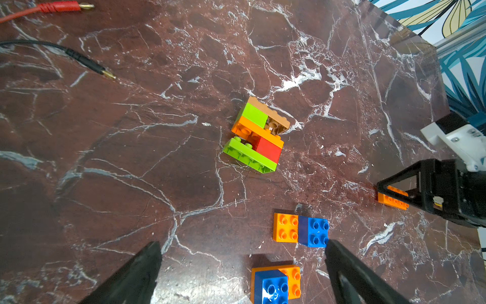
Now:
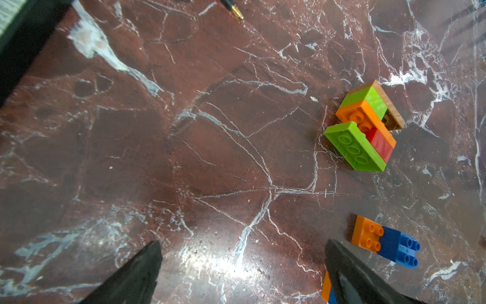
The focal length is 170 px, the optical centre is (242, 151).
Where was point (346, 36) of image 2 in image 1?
[229, 62]
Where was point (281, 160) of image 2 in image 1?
[181, 187]
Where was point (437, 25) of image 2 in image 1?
[320, 28]
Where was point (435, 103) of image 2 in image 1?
[334, 93]
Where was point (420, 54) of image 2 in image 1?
[309, 56]
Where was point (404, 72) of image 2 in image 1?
[296, 75]
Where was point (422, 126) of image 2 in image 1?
[326, 115]
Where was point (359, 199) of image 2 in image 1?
[273, 198]
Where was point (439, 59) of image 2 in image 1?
[329, 55]
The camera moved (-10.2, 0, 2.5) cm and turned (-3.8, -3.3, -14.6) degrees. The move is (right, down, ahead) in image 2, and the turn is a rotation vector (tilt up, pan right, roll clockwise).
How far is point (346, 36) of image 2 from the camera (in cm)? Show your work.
In image 1: (229, 62)
Lens distortion: small, but non-square pixels can throw off triangulation
Depth ≈ 21.3 cm
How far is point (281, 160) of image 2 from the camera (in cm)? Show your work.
In image 1: (181, 187)
Lens distortion: small
With the camera's turn undone = (181, 187) rotated by (3.8, 3.3, 14.6) degrees = (187, 160)
Shift in x = 187 − 281 = -94 px
Pixels from centre = 187 − 242 = -55 px
Depth = (focal length × move right − pixels from centre × move ahead) / shift = (170 × (-10.2) − (-55) × 2.5) / (-94) = (-1734 − (-137.5)) / (-94) = -1596.5 / (-94) = 17.0 cm
